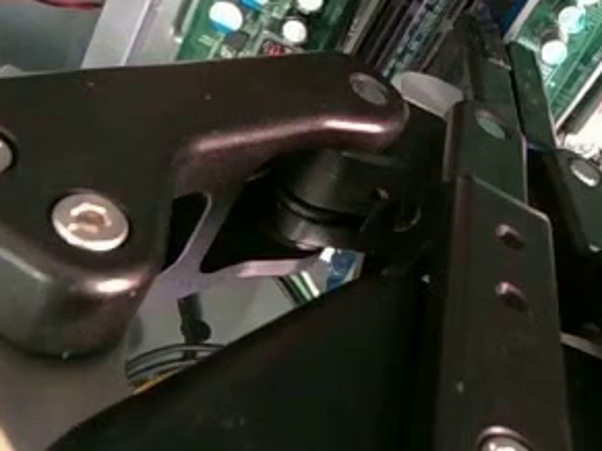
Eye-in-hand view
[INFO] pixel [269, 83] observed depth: 109 mm
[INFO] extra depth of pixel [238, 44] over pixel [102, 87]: 108 mm
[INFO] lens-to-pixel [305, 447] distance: 70 mm
